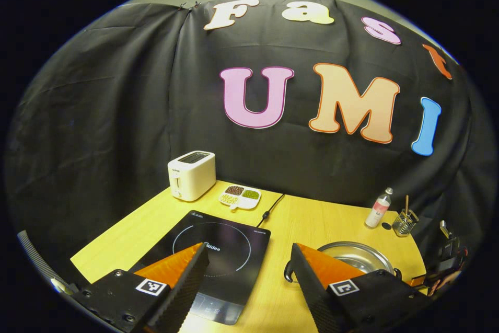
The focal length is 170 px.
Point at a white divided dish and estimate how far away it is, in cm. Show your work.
Location: (232, 198)
Opposite edges: (221, 193), (257, 202)
Size in the image = sqrt((257 - 221)**2 + (202 - 193)**2) = 37 px
Actual size ~ 15.8 cm
Distance from the camera = focal length * actual size / size in the image = 170 * 15.8 / 37 = 72.6 cm
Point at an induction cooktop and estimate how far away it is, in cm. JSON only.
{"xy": [234, 240], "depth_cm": 41.2}
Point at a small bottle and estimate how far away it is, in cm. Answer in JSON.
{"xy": [383, 201], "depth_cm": 46.2}
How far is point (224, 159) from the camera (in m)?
0.76
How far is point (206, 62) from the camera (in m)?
0.57
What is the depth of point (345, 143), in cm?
54.9
